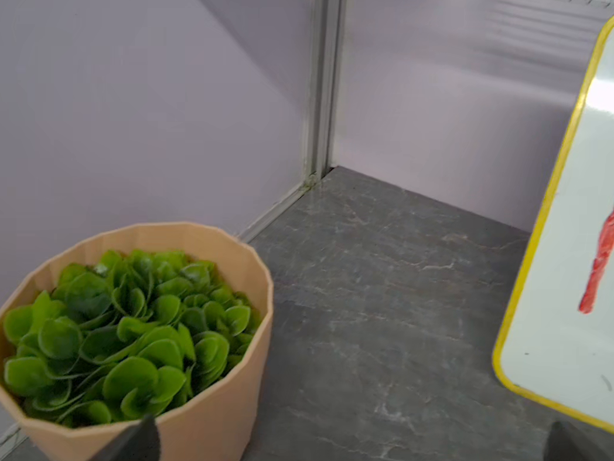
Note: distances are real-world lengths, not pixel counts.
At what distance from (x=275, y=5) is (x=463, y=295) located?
1.179 feet

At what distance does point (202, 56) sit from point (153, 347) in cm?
27.0

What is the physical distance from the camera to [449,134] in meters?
0.513

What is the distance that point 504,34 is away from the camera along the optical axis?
0.437 m

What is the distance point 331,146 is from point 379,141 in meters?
0.078

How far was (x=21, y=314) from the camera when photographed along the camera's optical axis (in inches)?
8.28

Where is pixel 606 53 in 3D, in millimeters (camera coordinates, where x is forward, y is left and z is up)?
(261, -213, 118)

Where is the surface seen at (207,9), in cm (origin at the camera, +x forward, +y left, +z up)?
(36.4, 8.9, 18.9)

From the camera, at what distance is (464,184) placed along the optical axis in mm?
529

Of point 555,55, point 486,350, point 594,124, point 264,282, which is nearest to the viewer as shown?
point 264,282

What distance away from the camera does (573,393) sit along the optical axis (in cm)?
29.3

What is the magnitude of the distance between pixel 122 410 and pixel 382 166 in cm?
47.2

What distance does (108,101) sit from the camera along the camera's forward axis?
315 millimetres

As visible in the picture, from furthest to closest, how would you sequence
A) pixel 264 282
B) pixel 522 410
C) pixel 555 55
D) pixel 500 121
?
pixel 500 121 > pixel 555 55 > pixel 522 410 > pixel 264 282

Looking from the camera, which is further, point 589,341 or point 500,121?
point 500,121

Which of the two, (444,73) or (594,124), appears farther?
(444,73)

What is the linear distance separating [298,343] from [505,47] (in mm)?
391

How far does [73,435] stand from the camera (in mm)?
168

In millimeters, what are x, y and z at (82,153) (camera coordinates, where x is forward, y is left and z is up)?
(310, 166, 54)

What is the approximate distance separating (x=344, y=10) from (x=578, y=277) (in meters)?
0.412

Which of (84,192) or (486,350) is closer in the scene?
(84,192)

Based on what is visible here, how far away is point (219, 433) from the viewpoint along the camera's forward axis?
0.708 ft

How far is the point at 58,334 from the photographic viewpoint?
0.197 m
